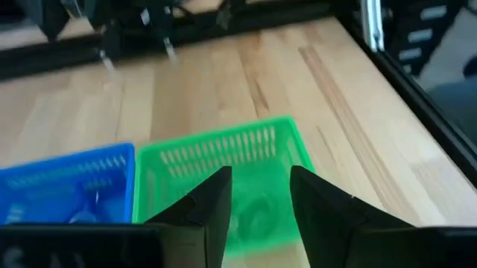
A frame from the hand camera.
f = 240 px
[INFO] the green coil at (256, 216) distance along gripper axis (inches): 3.8
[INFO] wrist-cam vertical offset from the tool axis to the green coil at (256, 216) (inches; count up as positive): -3.8
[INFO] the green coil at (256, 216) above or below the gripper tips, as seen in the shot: below
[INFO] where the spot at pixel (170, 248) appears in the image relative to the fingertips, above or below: below
